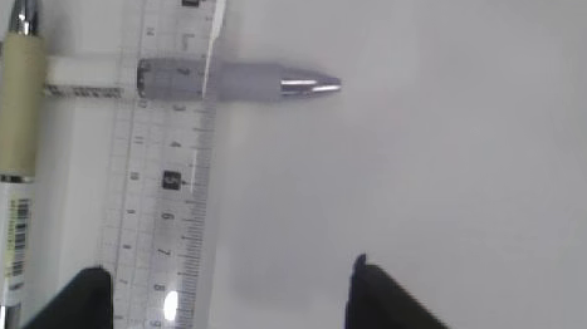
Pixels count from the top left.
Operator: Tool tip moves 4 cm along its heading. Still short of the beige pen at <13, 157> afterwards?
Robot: Yes
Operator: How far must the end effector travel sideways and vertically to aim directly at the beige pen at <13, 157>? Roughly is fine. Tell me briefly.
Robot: That's 6 cm left and 1 cm up.
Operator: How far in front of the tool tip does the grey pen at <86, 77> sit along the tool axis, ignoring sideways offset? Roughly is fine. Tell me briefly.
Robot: Around 7 cm to go.
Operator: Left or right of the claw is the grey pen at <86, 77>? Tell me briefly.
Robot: left
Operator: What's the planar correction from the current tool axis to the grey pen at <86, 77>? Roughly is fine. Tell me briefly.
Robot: It's 4 cm left and 3 cm up.
